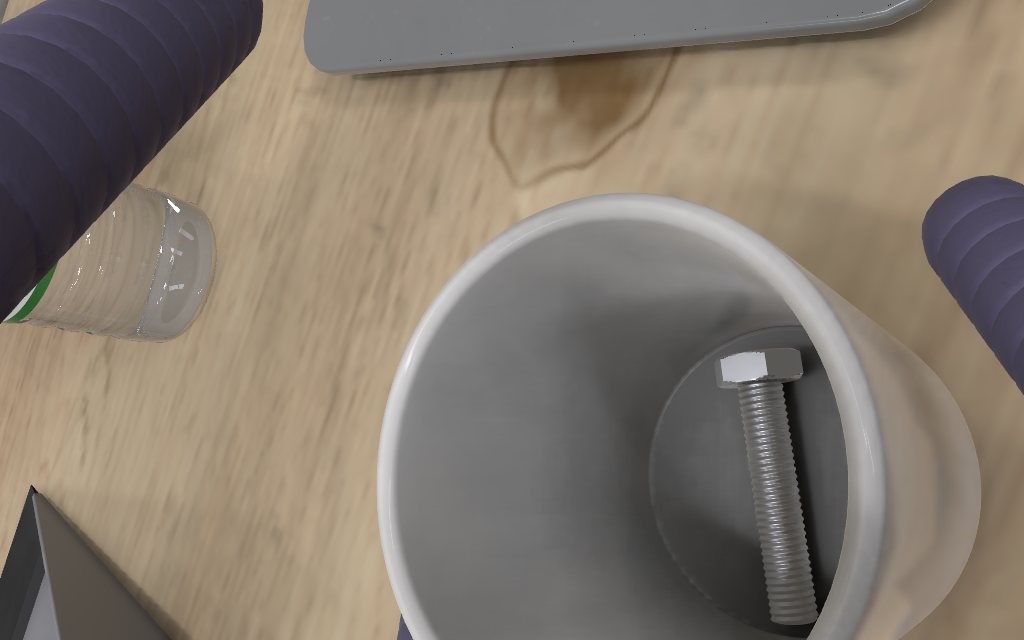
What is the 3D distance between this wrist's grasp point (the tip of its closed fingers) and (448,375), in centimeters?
2.3

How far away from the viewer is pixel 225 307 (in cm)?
33.5

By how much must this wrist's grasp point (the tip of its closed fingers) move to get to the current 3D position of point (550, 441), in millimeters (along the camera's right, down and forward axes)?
(2, 31, 32)

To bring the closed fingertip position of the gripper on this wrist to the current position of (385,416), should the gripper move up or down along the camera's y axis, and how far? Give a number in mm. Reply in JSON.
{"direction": "down", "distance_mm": 22}

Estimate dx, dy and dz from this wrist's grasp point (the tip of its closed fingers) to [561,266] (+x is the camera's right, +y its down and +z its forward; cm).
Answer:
(0.3, -0.3, -0.1)

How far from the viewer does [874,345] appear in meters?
0.113

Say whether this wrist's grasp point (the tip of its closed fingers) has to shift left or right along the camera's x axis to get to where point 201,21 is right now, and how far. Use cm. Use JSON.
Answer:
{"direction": "left", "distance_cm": 3.9}

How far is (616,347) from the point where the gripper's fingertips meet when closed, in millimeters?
40

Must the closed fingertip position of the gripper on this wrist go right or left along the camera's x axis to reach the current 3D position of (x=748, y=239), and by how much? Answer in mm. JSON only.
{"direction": "right", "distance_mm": 24}

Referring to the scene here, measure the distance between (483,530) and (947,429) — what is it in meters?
0.082

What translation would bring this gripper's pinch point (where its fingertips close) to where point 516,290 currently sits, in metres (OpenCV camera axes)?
(-0.005, 0.001, 0.001)

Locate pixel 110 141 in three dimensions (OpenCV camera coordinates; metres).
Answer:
(-0.034, -0.015, 0.070)

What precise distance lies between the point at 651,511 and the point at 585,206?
10.5 centimetres

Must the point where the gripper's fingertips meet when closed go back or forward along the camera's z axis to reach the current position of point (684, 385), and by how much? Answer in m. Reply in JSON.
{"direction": "forward", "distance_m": 0.063}

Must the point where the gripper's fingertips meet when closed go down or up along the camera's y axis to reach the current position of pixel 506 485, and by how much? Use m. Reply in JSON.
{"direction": "down", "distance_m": 0.038}

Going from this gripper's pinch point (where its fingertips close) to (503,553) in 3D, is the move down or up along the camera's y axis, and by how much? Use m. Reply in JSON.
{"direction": "down", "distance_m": 0.049}

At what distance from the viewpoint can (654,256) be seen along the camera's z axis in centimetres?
13.9

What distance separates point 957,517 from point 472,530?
0.082 m

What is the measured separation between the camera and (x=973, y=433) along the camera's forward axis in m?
0.171

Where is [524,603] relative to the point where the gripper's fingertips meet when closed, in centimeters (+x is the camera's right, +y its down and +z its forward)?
(-0.3, 5.6, 0.7)
